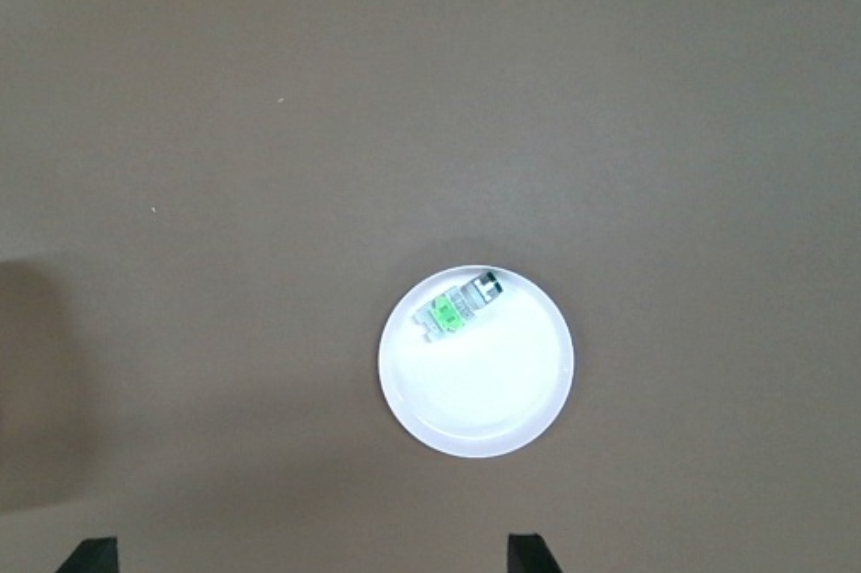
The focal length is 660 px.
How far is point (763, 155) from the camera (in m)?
0.616
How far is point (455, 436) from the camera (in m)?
0.643
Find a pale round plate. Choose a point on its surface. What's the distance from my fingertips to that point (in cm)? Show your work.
Where the fingertips would meet: at (314, 548), depth: about 16.4 cm
Pale round plate: at (477, 391), depth: about 64.4 cm
Forward = object depth - fingertip depth = 64.4 - 16.4 = 48.0 cm
Right of the fingertips: about 12.8 cm
Down from the fingertips: about 2.2 cm
Distance = sqrt(forward^2 + right^2 + down^2) = sqrt(48.0^2 + 12.8^2 + 2.2^2) = 49.7 cm
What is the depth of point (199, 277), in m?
0.663
